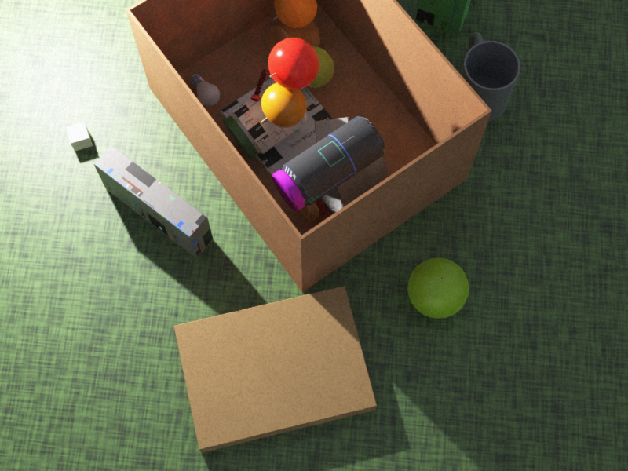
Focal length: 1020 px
Does the gap between the lens and the bulb @ (206, 91) exceed 3 meters?
A: Yes B: No
B: No
How far into the scene is the spot at (332, 401), counting from the camera?
A: 0.29 meters B: 1.37 meters C: 0.63 meters D: 2.98 meters
B: 1.37 meters
Camera distance of the cube @ (78, 136)?
A: 0.91 meters B: 1.50 meters
B: 1.50 meters
From this vantage point, how far off is the box @ (274, 369)?
A: 2.70 meters B: 5.28 meters C: 1.38 meters
C: 1.38 meters
What distance separates the mug @ (491, 72) from the camera?
A: 2.38 meters B: 1.55 meters
B: 1.55 meters
Need depth of the spot at (41, 436) from the camera.
A: 0.95 meters B: 2.02 meters C: 1.38 meters D: 0.65 meters
C: 1.38 meters
How far would I have to move to get from the mug @ (491, 72) to the spot at (195, 210) in a straight line?
A: 0.28 meters B: 0.93 meters C: 0.15 meters D: 0.50 meters
D: 0.50 meters
